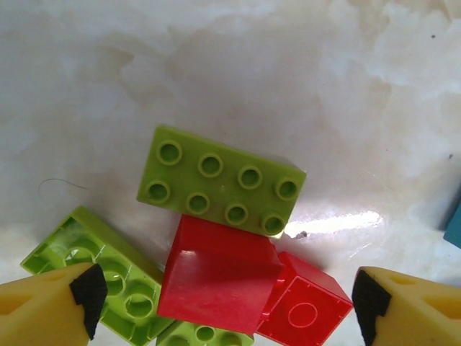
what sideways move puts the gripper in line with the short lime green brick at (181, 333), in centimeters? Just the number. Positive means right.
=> -2.0
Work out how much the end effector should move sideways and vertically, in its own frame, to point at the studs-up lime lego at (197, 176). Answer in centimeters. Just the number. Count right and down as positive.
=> [-1.2, -2.3]
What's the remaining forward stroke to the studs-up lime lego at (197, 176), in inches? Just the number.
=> 1.2
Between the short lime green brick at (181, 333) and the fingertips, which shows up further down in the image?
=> the short lime green brick at (181, 333)
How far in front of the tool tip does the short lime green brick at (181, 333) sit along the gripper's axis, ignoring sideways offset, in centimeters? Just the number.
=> 1.1
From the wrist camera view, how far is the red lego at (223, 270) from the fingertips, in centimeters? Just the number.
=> 0.7
